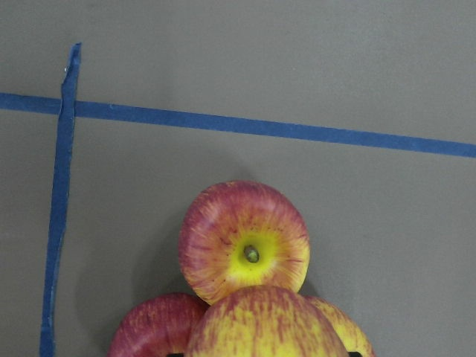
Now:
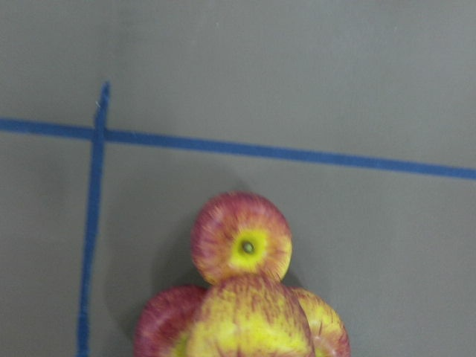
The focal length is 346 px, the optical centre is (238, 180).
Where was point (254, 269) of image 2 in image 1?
[260, 283]
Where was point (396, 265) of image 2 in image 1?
[433, 268]
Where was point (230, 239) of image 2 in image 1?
[227, 244]
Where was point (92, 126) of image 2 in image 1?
[59, 98]
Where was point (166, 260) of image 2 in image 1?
[152, 263]
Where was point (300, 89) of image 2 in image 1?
[319, 50]
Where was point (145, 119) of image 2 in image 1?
[124, 88]
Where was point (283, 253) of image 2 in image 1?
[299, 261]
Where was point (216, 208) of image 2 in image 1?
[209, 204]
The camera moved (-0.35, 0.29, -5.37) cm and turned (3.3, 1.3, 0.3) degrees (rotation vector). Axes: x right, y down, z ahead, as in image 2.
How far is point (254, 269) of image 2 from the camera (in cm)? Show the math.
Same point in image 1: (260, 283)
Lens distortion: small
Corrected for the turn = (260, 283) rotated by (-3.3, -1.3, -0.3) degrees = (253, 305)
Parallax in y = 305 - 269 = 36 px
Pixels from centre = 305 - 180 = 125 px
Depth = (focal length · move down - pixels from centre · move ahead) / parallax = (346 · 0.29 - 125 · (-5.37)) / 36 = (100.34 - (-671.25)) / 36 = 771.59 / 36 = 21.4 cm
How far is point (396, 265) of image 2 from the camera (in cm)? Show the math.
Same point in image 1: (433, 268)
Lens distortion: small
Corrected for the turn = (433, 268) rotated by (-3.3, -1.3, -0.3) degrees = (426, 287)
Parallax in x = 426 - 396 = 30 px
Pixels from centre = 426 - 238 = 188 px
Depth = (focal length · move right - pixels from centre · move ahead) / parallax = (346 · (-0.35) - 188 · (-5.37)) / 30 = (-121.1 - (-1009.56)) / 30 = 888.46 / 30 = 29.6 cm
